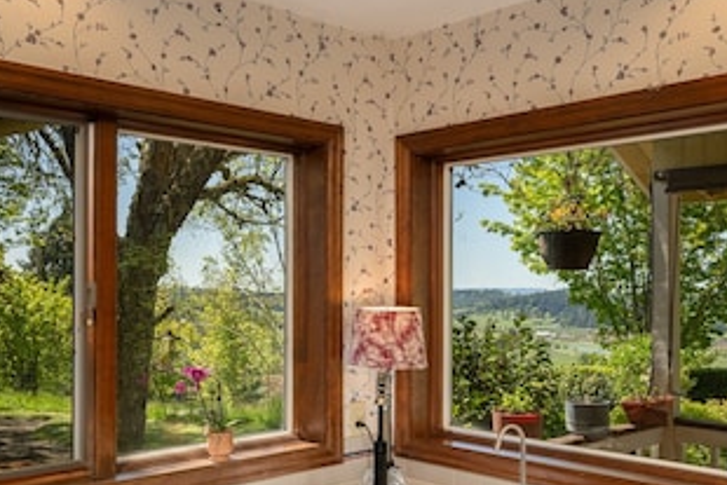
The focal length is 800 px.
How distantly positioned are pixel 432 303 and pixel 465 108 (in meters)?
0.70

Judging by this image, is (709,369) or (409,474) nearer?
(709,369)

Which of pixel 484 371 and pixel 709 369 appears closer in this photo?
pixel 709 369

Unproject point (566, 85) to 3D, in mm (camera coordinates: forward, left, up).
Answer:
(2341, -592, 454)

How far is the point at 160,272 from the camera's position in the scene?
7.92 feet

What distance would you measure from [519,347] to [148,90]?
1.44 metres

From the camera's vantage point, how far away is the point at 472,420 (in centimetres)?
280

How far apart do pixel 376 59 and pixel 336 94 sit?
8.6 inches

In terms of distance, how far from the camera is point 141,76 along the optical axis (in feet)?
7.41

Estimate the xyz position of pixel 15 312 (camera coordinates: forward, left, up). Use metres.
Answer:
(2.11, 0.90, -0.19)

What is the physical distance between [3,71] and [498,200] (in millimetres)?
1558

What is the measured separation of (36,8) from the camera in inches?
81.0

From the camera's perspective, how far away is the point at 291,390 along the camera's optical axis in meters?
2.76

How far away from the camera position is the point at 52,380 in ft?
7.14

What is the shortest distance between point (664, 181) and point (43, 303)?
182 centimetres

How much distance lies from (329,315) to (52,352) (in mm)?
879

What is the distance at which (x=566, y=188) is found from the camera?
8.55ft

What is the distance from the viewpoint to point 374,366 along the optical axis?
2.43 m

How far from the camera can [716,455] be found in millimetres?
2202

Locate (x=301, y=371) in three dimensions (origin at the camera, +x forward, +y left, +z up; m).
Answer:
(2.75, 0.21, -0.45)
